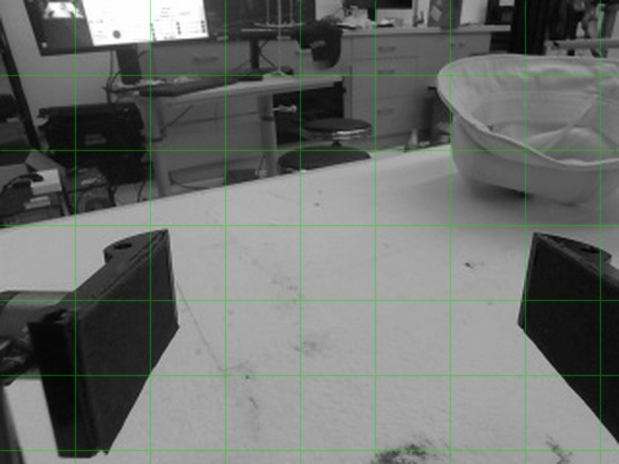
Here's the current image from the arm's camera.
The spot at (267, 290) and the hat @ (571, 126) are 0.35 m apart.
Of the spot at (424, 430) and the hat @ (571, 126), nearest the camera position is the spot at (424, 430).
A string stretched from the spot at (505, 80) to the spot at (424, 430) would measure 0.39 m.
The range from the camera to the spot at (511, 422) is 0.16 m.
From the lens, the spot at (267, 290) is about 0.25 m away.
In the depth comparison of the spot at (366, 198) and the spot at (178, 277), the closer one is the spot at (178, 277).
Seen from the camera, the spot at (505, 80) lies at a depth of 0.44 m.
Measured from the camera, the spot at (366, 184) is 0.43 m away.
